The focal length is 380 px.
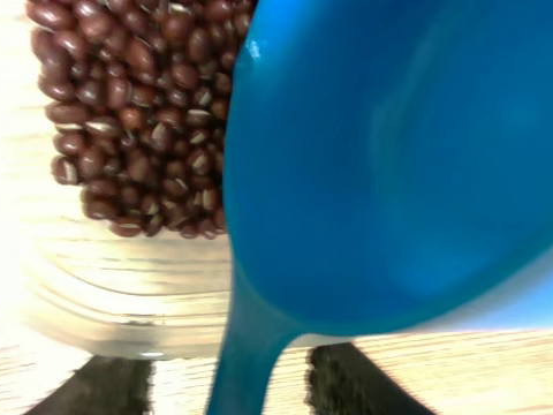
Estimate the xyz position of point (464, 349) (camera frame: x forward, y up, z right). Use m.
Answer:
(0.217, -0.078, 0.103)

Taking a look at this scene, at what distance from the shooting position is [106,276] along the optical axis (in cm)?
14.7

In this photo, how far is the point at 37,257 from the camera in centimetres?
13.6

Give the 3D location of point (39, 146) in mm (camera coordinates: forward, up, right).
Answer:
(122, 21, -83)

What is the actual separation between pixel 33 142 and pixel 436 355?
219 mm

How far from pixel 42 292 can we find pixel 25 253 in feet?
0.060

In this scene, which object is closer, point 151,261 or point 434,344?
point 151,261

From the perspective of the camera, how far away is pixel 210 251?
0.155 meters

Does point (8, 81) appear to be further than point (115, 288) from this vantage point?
No

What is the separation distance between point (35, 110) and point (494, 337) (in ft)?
0.814

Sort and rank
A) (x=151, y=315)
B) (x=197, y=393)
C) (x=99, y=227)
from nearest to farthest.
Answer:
(x=99, y=227) < (x=151, y=315) < (x=197, y=393)

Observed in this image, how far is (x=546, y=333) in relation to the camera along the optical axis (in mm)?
228

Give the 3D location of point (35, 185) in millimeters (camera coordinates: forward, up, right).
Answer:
(126, 8, -87)

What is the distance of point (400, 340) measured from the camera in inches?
7.96

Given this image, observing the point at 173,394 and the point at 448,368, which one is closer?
the point at 173,394

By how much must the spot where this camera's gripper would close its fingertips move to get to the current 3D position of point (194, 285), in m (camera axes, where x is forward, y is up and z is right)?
(0.064, 0.001, -0.026)

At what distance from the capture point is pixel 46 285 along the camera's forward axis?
141mm

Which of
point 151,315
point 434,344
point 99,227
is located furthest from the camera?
point 434,344

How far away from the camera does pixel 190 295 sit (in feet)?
0.526

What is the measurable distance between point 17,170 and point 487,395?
0.908 ft

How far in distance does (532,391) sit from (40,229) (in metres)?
0.289

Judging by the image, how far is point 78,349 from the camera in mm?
156

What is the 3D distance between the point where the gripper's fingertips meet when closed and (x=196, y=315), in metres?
0.076

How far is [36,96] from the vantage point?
116mm

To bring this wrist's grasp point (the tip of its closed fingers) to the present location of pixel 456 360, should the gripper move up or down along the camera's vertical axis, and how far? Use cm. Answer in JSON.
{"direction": "down", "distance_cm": 5.1}

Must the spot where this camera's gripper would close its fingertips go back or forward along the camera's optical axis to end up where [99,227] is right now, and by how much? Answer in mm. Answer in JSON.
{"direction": "forward", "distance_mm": 44}

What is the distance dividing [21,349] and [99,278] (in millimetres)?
49
